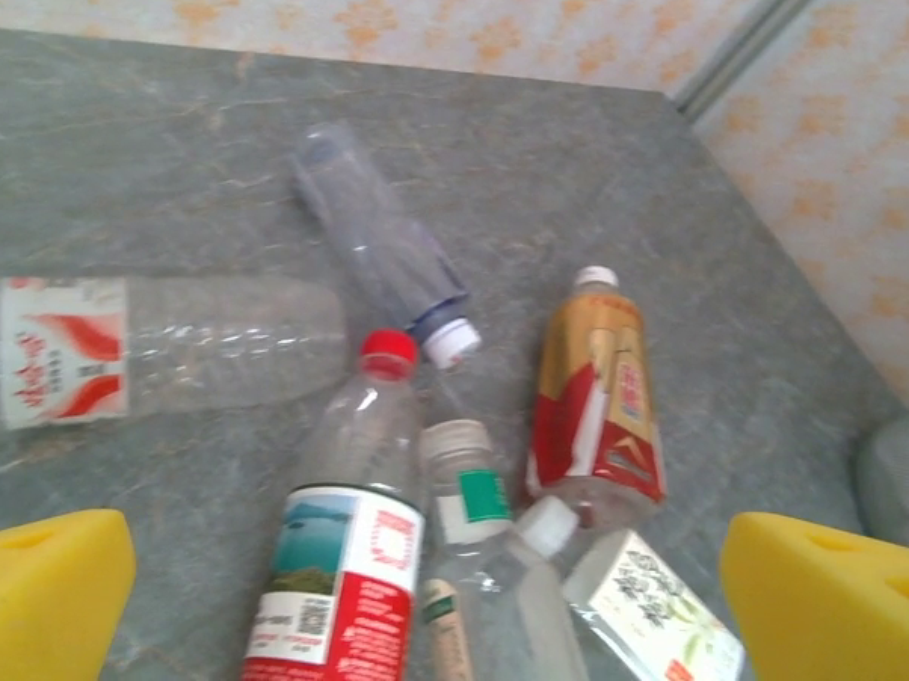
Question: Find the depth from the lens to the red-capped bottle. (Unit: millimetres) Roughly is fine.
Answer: 250

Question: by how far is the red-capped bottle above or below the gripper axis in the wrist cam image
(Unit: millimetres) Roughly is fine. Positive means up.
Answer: -123

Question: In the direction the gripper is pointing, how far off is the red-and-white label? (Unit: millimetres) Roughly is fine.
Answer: 145

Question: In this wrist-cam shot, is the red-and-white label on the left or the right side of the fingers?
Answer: left

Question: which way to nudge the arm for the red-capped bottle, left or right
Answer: left

